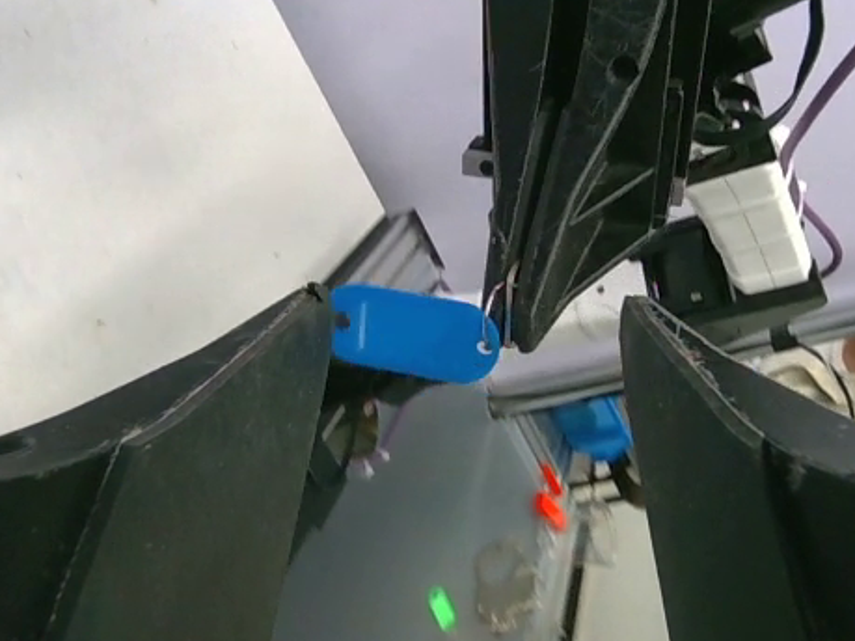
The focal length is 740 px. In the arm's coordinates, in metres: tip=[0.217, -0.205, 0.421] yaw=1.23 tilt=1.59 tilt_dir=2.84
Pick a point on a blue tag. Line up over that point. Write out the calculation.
Blue tag: pixel (390, 330)
Going straight down, the gripper lands: left of the picture
Offset right in the picture ≈ 0.021 m
Offset up in the picture ≈ 0.017 m
Picture right, in the arm's axes = (cos(yaw), sin(yaw)) = (cos(1.23), sin(1.23)) = (0.334, 0.942)
Picture up, in the arm's axes = (-sin(yaw), cos(yaw)) = (-0.942, 0.334)
Move = offset right * picture right + offset up * picture up = 0.021 * (0.334, 0.942) + 0.017 * (-0.942, 0.334) = (-0.009, 0.025) m
Target = tip + move = (0.217, -0.205) + (-0.009, 0.025) = (0.208, -0.180) m
Length of the move = sqrt((-0.009)^2 + 0.025^2) = 0.027 m
Already lined up (within 0.02 m)? 0.027 >= 0.02, so no
